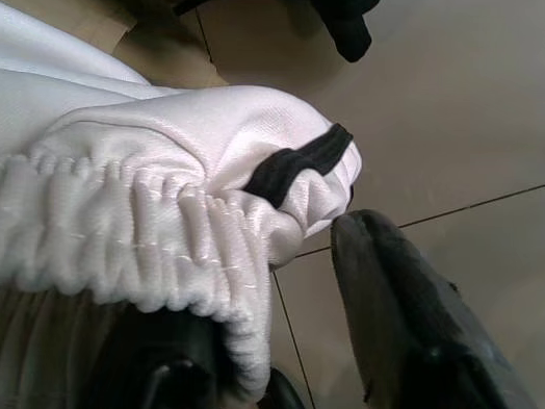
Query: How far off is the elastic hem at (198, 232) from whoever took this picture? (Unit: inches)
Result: 2.7 in.
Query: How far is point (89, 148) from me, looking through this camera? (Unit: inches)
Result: 3.0 in.
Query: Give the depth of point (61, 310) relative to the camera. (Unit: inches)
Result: 3.5 in.
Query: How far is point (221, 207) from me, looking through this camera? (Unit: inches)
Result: 3.0 in.
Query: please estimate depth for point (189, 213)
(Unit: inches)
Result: 2.8 in.
